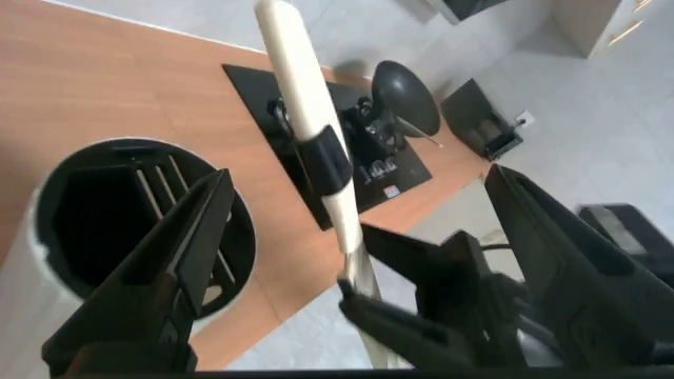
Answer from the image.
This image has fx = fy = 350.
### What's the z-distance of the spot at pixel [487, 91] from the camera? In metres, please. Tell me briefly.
1.94 metres or so.

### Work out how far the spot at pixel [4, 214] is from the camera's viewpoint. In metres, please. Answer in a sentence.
It's roughly 0.31 metres from the lens.

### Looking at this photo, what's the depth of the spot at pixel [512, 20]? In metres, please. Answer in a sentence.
The spot at pixel [512, 20] sits about 1.51 metres away.

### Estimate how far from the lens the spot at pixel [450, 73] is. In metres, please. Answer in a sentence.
It's 1.72 metres away.

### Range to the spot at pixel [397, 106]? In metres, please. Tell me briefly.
Somewhere near 1.09 metres.

